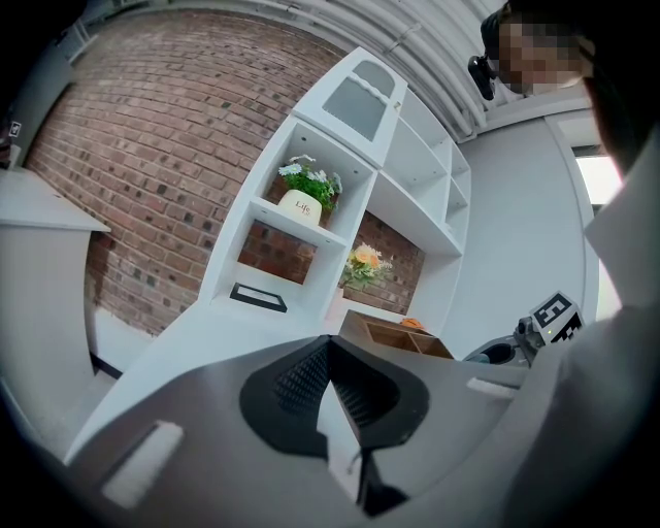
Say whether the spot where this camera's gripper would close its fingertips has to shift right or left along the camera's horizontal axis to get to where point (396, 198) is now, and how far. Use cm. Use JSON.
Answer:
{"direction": "right", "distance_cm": 24.0}

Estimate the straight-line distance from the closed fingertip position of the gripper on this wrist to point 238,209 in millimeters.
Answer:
315

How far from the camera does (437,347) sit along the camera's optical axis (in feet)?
0.80

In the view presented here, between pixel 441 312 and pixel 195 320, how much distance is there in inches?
38.94

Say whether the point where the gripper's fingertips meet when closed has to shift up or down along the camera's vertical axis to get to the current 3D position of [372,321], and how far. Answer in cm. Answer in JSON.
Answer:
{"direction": "down", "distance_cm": 5.8}

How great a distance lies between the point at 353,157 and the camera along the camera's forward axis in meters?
0.39

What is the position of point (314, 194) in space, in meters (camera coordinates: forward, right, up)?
(0.408, -0.043, 0.185)

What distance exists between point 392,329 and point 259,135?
83.9 centimetres

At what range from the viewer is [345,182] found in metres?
0.51

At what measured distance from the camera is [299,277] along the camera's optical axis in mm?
679

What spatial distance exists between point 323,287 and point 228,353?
285 mm

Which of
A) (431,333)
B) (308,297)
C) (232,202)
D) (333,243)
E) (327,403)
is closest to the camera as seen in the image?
(327,403)

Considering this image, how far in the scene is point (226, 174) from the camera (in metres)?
0.51

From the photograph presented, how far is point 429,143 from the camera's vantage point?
0.74m

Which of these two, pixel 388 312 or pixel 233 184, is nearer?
pixel 233 184

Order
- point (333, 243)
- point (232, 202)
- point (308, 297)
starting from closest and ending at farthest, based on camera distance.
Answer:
1. point (333, 243)
2. point (308, 297)
3. point (232, 202)

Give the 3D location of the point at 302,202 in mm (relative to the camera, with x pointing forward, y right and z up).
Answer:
(384, -70, 151)

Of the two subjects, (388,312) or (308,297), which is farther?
(388,312)

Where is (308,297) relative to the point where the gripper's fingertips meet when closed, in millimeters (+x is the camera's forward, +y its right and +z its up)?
(381, -75, -64)

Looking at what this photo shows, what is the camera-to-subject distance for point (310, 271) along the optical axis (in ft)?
1.82

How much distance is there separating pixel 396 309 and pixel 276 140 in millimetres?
1081

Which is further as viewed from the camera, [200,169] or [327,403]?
[200,169]

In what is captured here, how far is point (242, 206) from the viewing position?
0.29m

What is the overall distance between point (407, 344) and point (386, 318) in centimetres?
63.3

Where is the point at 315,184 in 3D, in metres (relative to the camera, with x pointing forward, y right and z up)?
(0.394, -0.040, 0.209)

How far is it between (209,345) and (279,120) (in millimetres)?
877

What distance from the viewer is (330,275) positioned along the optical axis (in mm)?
419
